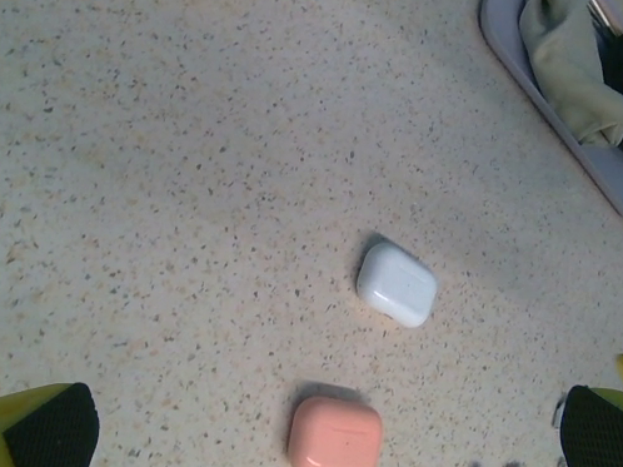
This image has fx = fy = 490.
* **depth to the white case at (395, 284):** 0.31 meters
* **depth of pixel (94, 13):** 0.26 meters
* **farthest of the cloth at (562, 31) and the salmon-pink case at (334, 438):** the cloth
* **further back: pixel (593, 252) or pixel (95, 314):** pixel (593, 252)
* **camera distance difference pixel (279, 139) vs pixel (43, 138):** 0.07 meters
* **farther from viewpoint pixel (488, 308) vs pixel (332, 158):** pixel (488, 308)
